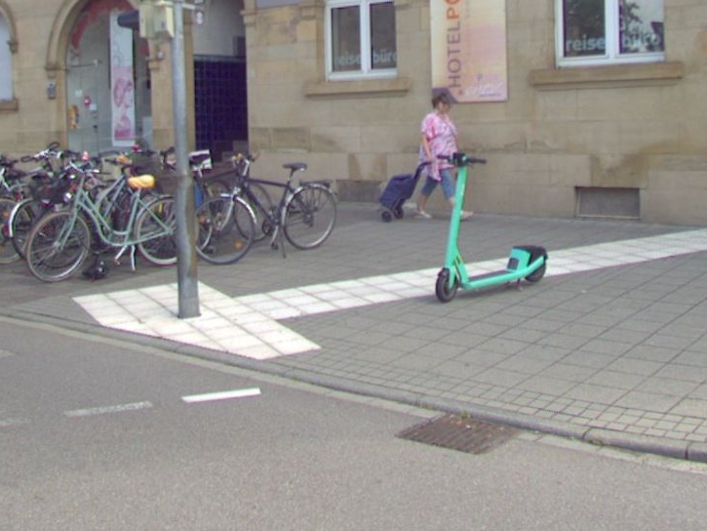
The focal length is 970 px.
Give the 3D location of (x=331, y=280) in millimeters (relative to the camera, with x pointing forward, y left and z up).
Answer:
(8945, 212, -127)

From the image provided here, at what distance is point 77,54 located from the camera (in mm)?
18134

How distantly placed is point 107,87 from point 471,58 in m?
9.10

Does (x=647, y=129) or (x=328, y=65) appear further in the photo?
(x=328, y=65)

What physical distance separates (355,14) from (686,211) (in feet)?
24.5

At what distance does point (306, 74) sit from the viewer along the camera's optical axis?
46.2ft

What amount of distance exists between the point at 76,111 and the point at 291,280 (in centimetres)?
1046

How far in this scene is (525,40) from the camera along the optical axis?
12.0m

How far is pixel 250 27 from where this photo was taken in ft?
47.9

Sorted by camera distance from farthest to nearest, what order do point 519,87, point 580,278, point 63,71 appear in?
point 63,71, point 519,87, point 580,278

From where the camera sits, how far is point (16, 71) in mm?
18368

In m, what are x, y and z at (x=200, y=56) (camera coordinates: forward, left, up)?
(15.89, 2.56, 3.39)

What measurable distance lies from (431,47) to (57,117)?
833 centimetres

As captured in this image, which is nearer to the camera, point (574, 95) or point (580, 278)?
point (580, 278)

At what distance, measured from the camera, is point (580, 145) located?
11.8 metres

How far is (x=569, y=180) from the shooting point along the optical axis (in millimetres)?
11908

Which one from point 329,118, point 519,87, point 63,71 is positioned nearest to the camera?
point 519,87

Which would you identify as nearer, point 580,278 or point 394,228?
point 580,278

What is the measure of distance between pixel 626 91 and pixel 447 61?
2.41m

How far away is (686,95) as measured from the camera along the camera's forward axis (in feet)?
36.0

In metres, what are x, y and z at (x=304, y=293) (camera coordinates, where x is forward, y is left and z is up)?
(8.57, 0.43, -0.22)

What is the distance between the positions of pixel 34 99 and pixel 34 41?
1088 millimetres

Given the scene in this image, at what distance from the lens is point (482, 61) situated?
12.4 m
